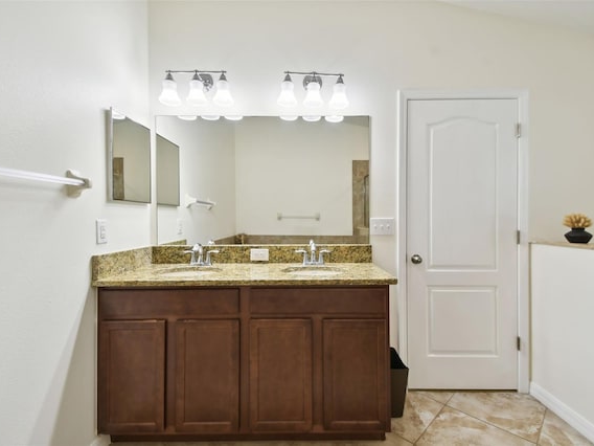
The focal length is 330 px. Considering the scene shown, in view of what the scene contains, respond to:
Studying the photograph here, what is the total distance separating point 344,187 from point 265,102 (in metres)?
0.80

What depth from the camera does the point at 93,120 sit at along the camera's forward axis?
64.2 inches

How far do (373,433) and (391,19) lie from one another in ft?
8.32

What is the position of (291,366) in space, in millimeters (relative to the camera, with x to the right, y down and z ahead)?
(-27, 707, 1618)

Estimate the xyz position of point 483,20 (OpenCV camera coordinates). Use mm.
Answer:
(1256, -1360, 2188)

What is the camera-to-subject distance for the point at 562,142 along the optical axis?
217 cm

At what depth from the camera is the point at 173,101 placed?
83.5 inches

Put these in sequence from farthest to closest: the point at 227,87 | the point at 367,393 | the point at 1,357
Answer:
the point at 227,87
the point at 367,393
the point at 1,357

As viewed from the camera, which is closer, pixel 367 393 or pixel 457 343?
pixel 367 393

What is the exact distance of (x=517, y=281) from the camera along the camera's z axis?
2179 mm

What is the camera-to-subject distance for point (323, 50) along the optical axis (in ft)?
7.33

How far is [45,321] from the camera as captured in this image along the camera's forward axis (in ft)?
4.34

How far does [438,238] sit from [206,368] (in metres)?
1.63

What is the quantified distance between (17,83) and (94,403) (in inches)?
56.9

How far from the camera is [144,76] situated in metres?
2.20

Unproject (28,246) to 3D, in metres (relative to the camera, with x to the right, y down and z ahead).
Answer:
(-1.00, 0.09, 1.24)

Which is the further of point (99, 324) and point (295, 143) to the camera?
point (295, 143)

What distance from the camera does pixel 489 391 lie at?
2.18 metres

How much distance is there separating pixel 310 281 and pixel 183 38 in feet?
6.08

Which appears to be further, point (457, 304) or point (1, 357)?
point (457, 304)

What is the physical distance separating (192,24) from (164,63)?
1.07 feet

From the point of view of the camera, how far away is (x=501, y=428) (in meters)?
1.79

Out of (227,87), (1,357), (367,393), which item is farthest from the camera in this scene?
(227,87)
